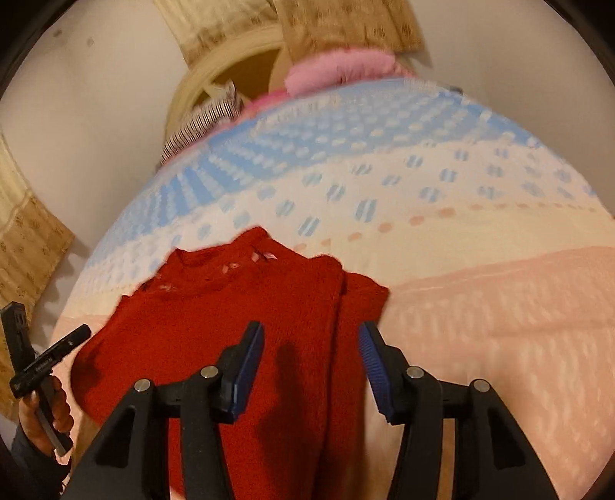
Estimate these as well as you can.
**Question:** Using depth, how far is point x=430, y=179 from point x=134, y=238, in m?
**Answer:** Roughly 0.649 metres.

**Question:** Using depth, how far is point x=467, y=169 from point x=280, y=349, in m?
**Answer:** Roughly 0.285 metres.

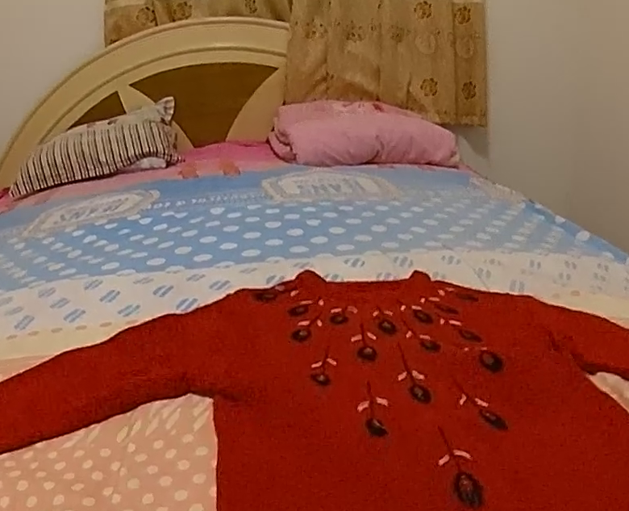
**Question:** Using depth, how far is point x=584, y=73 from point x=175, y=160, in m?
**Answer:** Roughly 1.751 metres.

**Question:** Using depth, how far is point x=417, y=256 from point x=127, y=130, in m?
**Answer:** Roughly 1.288 metres.

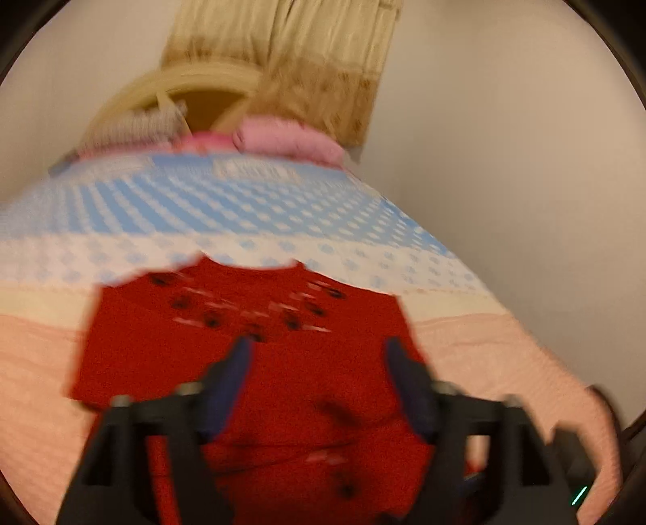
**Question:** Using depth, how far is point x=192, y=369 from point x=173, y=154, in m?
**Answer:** Roughly 0.985 metres.

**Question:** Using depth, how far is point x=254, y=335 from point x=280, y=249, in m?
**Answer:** Roughly 0.196 metres.

